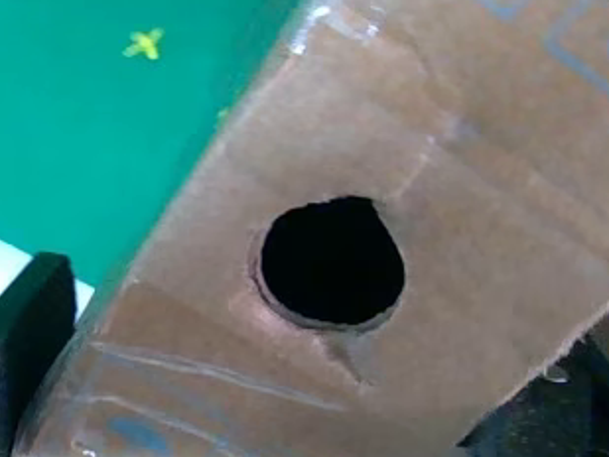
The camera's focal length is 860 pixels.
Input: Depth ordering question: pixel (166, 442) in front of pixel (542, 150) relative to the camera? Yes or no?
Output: no
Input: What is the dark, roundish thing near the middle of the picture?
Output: A hole
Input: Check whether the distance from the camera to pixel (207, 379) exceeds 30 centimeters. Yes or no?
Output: no
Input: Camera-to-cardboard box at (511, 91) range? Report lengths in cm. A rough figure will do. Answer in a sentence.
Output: The depth is 9 centimeters.
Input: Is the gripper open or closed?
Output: It appears open
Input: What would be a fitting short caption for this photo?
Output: Brown cardboard with a rough round hole
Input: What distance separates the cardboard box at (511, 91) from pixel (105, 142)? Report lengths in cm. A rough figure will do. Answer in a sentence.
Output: They're about 28 centimeters apart.
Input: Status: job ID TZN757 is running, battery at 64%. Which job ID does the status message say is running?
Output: The job ID that is running is TZN757.
